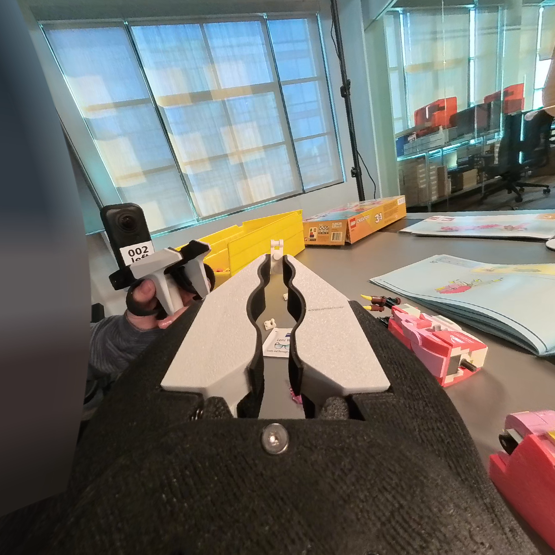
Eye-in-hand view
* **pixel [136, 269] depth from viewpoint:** 8.2 in.
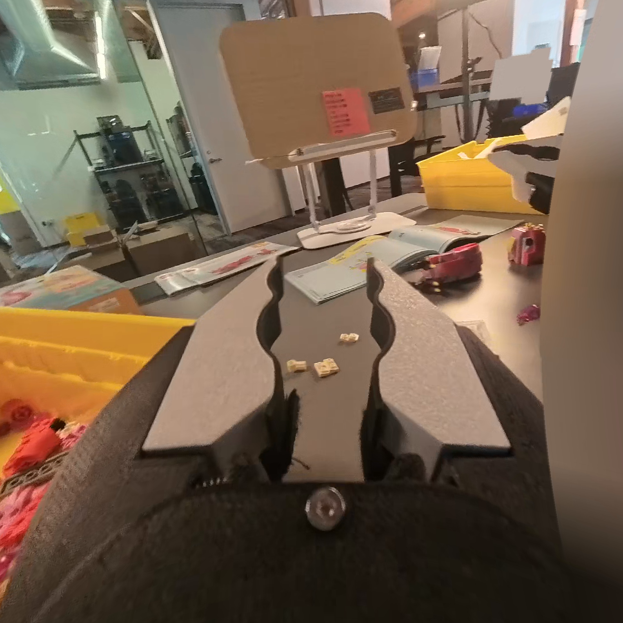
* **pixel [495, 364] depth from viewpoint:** 3.1 in.
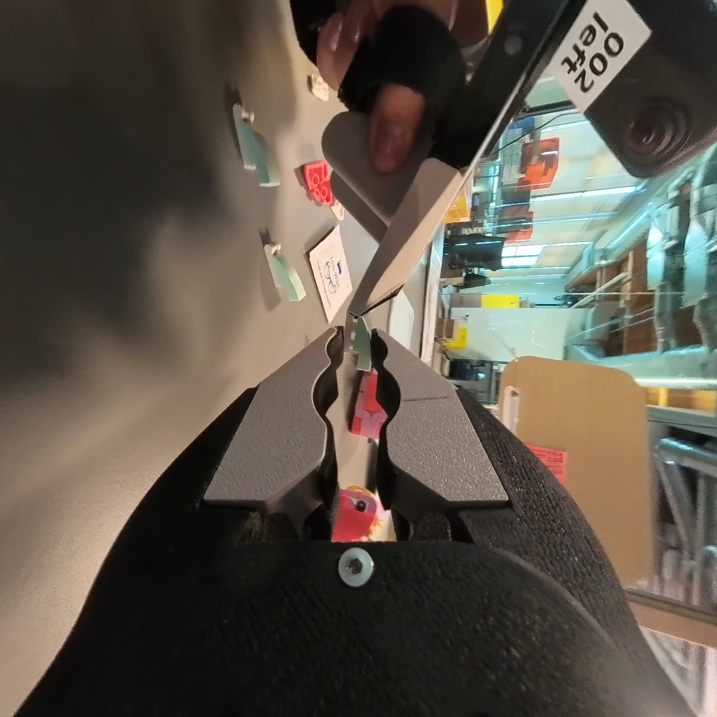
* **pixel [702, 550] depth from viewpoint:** 91.7 in.
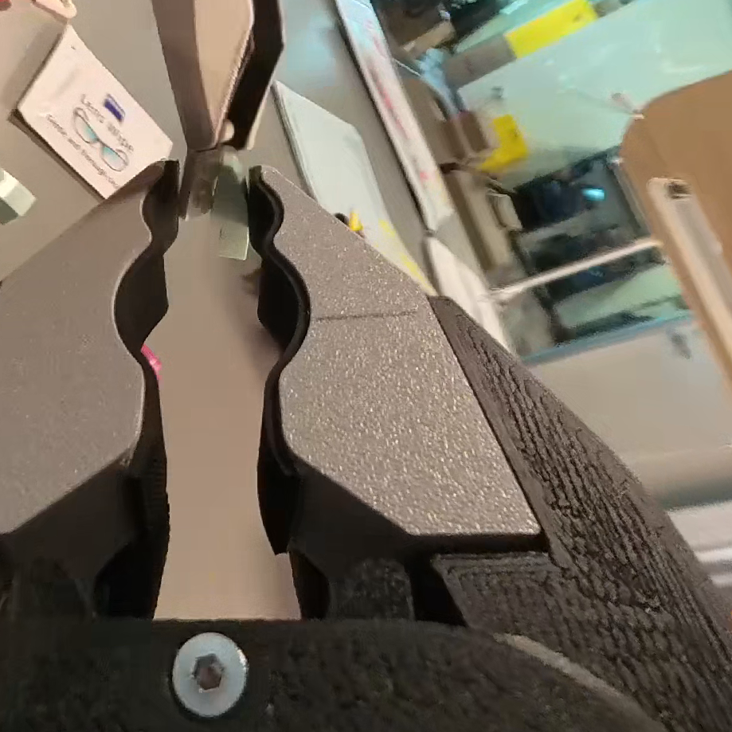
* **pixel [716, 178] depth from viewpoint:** 19.7 in.
